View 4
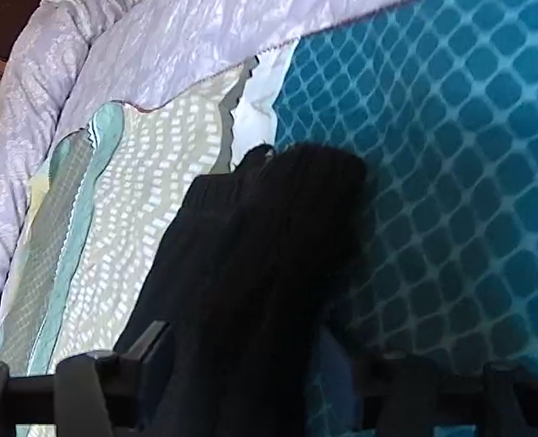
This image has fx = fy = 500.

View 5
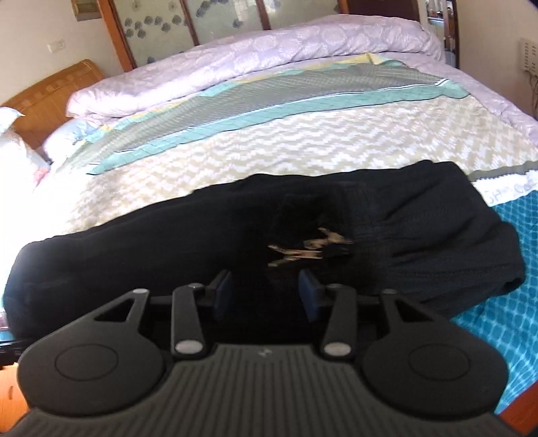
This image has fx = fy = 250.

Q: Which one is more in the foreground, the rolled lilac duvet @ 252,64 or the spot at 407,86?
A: spot at 407,86
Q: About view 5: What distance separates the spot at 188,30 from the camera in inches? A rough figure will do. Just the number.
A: 67
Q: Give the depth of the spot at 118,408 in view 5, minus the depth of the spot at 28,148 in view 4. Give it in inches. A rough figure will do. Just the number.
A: -38
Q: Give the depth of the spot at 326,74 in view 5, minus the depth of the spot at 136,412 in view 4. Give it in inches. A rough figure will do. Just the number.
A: 21
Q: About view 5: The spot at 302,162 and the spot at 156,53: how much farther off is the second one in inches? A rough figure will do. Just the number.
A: 60
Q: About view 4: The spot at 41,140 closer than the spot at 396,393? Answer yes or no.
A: No.
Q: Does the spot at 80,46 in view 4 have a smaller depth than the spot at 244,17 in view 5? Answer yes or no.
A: Yes.
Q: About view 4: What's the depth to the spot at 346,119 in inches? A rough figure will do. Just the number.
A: 9
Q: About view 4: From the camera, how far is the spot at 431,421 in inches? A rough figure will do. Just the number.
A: 3
